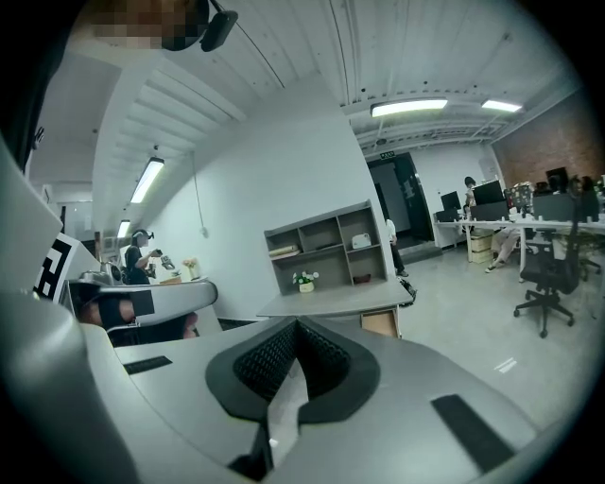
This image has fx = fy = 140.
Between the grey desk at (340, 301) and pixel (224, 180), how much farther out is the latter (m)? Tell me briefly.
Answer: It's 0.55 metres deeper.
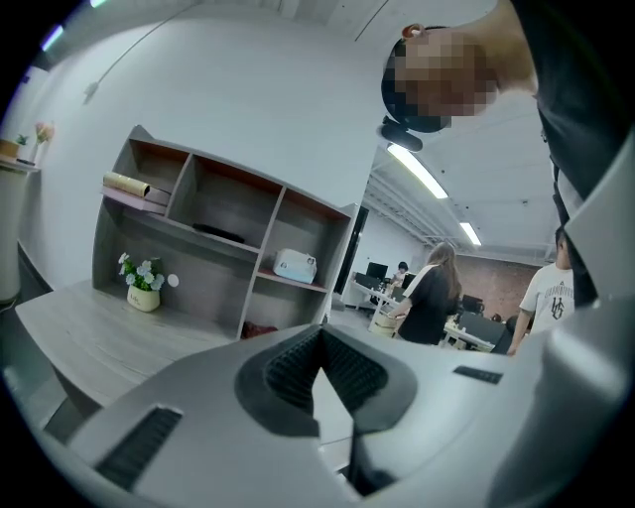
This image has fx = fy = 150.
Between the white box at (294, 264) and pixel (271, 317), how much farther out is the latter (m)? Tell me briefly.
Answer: It's 0.07 metres deeper.
